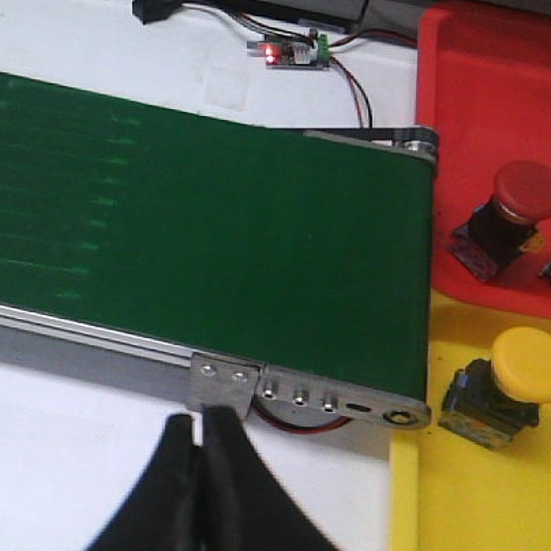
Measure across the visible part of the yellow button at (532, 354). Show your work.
True size ≈ 3.5 cm
Edge pixels: (532, 329), (532, 401)
Size in pixels = 401 - 329 = 72 px
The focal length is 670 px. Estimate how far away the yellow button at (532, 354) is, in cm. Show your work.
Depth = focal length × true size / size in pixels = 670 × 3.5 / 72 = 32.6 cm
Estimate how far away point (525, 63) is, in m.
0.52
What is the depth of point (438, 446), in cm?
36.8
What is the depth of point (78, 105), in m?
0.39
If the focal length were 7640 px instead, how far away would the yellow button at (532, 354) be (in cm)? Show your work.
Depth = focal length × true size / size in pixels = 7640 × 3.5 / 72 = 371.4 cm
